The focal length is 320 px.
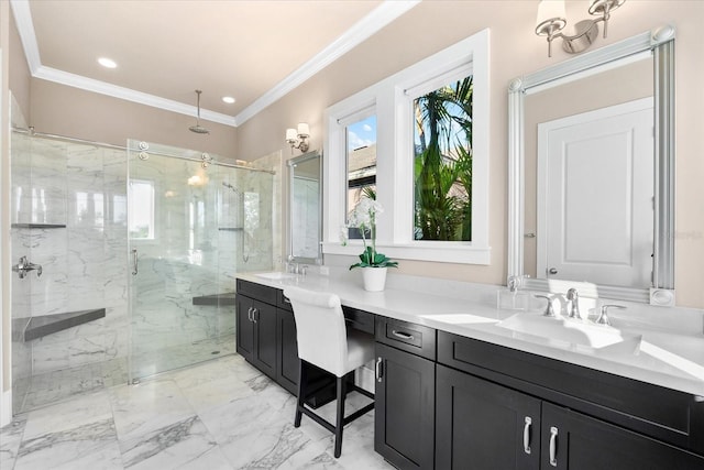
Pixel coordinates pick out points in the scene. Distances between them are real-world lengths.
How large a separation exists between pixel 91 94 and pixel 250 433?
3.74 m

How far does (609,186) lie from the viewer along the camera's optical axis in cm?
134

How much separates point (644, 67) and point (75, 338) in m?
4.48

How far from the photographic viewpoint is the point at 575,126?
56.4 inches

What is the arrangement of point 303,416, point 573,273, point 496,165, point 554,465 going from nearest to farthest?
point 554,465 < point 573,273 < point 496,165 < point 303,416

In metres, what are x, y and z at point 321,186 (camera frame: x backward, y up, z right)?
(-2.92, 0.44, -0.28)

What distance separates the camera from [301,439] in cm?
183

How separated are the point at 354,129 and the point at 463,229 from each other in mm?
1345

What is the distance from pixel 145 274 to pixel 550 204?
309 cm

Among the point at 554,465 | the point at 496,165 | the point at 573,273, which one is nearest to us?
the point at 554,465

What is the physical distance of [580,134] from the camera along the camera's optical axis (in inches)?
55.5

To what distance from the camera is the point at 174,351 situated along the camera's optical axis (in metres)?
2.89

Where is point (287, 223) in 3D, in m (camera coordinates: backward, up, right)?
(-3.35, 0.12, -0.68)

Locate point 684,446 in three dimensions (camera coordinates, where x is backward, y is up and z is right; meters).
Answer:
(-0.80, -0.53, 0.84)

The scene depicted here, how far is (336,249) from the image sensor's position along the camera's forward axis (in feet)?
9.08

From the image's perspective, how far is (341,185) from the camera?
2.84 meters

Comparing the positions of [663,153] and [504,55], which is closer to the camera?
[663,153]

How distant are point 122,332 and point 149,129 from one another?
2.28 metres

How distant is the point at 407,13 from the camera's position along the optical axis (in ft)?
7.02

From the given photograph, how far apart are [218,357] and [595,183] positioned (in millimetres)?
3198

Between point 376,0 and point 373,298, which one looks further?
point 376,0

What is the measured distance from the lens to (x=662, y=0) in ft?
4.04

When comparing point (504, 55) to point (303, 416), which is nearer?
point (504, 55)
